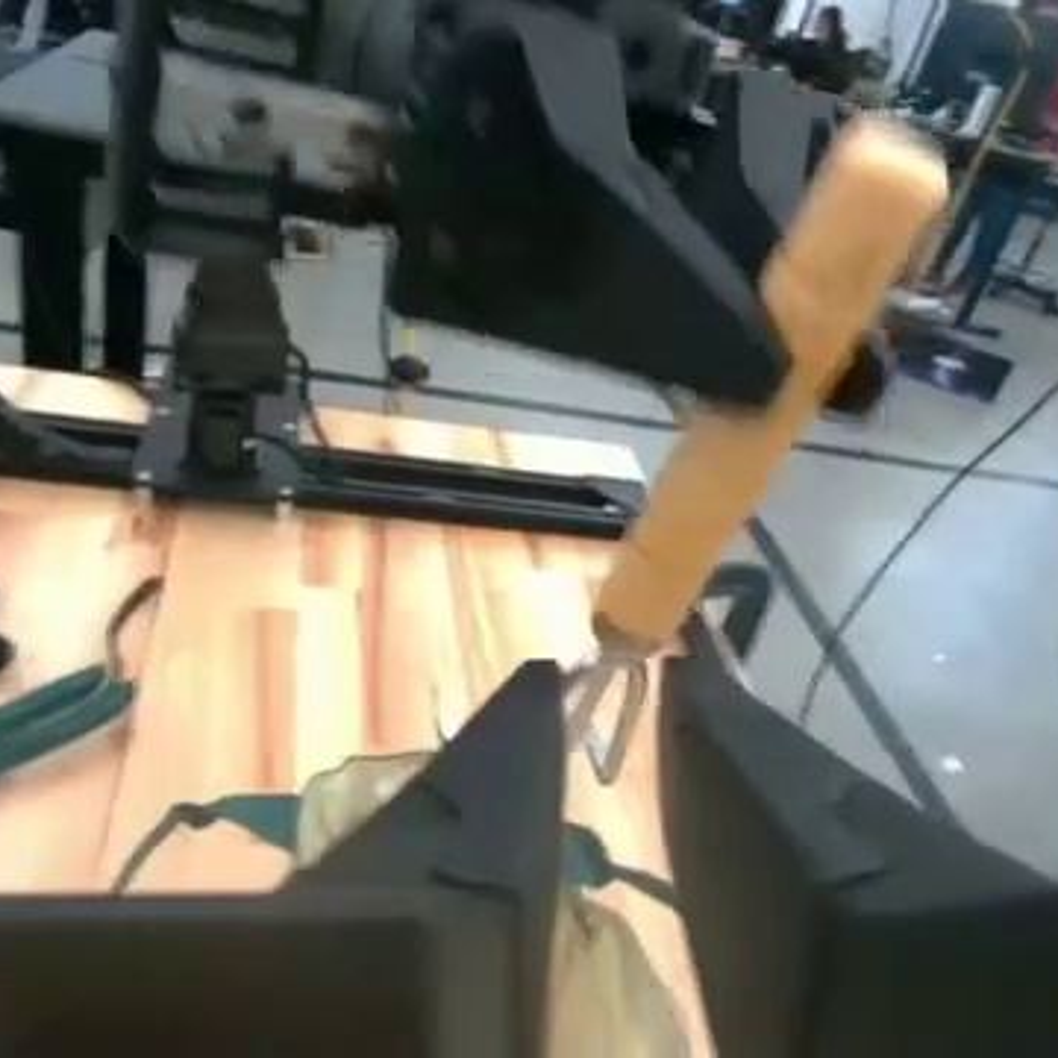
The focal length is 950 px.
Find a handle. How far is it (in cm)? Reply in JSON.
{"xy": [880, 186], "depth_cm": 13.0}
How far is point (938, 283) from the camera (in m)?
4.60
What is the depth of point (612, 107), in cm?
16.7
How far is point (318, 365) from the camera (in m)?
2.91
